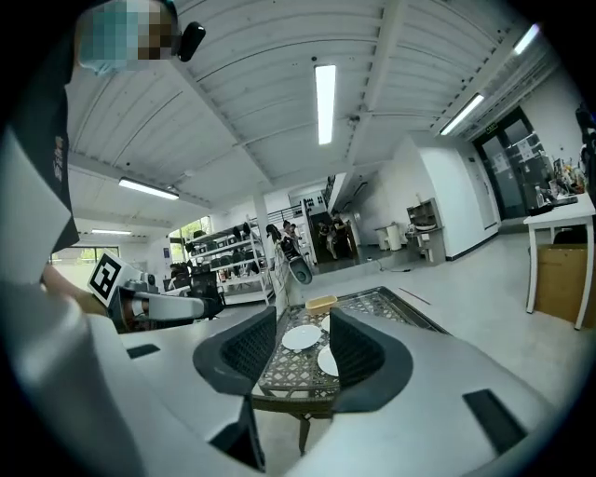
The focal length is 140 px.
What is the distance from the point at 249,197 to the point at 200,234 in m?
1.611

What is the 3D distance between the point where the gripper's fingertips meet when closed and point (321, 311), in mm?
649

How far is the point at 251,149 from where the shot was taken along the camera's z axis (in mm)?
2194

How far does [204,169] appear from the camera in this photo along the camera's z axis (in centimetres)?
221.3

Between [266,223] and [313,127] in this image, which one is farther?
[266,223]

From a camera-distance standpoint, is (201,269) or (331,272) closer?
(201,269)

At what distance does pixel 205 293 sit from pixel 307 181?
321.0 centimetres

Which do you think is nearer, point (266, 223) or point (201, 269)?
point (201, 269)

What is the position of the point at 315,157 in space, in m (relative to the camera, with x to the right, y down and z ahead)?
(0.328, -1.873, 2.936)

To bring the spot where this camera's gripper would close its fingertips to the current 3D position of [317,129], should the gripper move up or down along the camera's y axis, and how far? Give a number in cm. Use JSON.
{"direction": "up", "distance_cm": 197.9}

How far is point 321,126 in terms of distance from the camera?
5.128 ft

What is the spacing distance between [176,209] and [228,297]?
2.831m

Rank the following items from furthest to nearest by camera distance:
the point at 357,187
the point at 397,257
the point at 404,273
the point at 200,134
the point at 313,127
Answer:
the point at 357,187, the point at 397,257, the point at 404,273, the point at 313,127, the point at 200,134

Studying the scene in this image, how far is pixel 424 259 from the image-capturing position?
8.799 feet

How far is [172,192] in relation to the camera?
6.688 feet

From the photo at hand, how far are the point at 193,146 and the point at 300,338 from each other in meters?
2.699

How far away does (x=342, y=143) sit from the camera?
8.461ft

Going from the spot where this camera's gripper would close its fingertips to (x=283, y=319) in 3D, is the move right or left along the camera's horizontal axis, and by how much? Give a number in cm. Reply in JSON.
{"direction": "left", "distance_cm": 8.8}

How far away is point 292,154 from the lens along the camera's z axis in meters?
2.638

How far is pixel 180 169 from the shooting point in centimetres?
191.2

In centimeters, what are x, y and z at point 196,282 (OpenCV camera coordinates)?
(-178.6, 73.8, 204.1)

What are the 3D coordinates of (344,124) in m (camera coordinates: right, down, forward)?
(0.767, -2.052, 2.024)

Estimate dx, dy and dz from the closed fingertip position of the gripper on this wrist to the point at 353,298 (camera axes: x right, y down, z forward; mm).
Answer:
(311, 287, 645)

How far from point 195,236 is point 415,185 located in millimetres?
5540

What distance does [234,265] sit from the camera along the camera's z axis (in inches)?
115.12

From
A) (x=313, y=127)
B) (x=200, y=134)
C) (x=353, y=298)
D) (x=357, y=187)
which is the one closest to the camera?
(x=353, y=298)

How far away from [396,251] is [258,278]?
3575 mm
